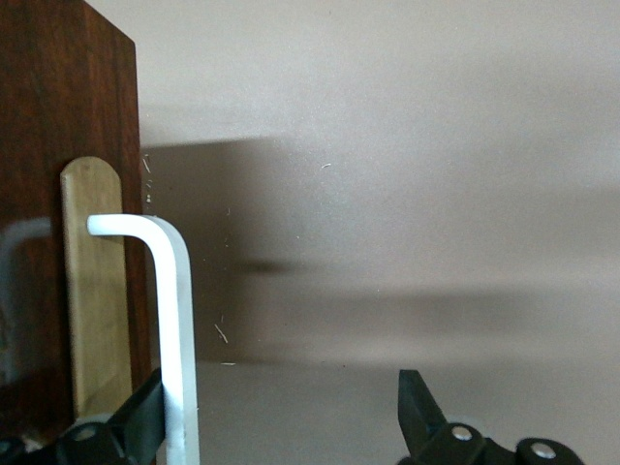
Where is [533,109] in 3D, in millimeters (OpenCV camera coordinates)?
(147, -84, 248)

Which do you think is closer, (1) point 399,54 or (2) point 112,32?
(2) point 112,32

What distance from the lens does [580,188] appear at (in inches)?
9.69

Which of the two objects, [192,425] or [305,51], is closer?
[192,425]

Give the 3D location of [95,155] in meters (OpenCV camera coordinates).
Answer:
(-0.089, -0.033, 0.152)

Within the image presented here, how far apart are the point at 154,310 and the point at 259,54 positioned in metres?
0.191

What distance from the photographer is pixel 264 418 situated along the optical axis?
0.287 m

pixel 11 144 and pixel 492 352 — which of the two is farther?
pixel 492 352

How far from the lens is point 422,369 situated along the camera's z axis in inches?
10.56

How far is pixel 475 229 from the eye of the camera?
25.7 centimetres

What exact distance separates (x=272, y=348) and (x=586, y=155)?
0.834 ft

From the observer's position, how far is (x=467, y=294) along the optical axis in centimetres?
26.1

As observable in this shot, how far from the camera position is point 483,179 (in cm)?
25.5

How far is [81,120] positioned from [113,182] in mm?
26

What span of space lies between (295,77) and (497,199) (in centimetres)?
16.5

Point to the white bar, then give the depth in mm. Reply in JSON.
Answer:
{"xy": [174, 330], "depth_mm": 132}

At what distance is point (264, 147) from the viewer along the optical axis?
0.901ft

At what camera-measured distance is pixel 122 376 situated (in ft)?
0.506
